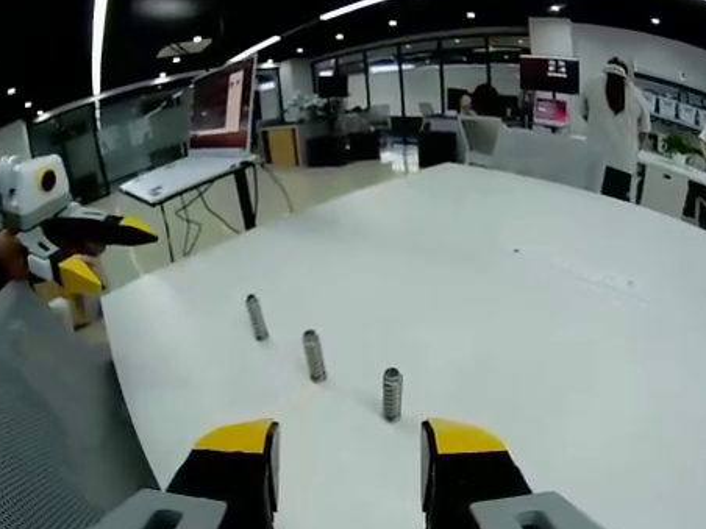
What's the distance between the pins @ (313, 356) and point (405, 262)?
27.2 cm.
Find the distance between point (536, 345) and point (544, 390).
6.8 cm.
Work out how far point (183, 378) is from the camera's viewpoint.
32.1 cm.
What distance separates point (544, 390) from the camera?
26.6 cm.
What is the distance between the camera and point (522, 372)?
29.3 cm.
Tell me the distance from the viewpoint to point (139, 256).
259.8 cm.
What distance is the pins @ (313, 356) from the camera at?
29.8 cm.
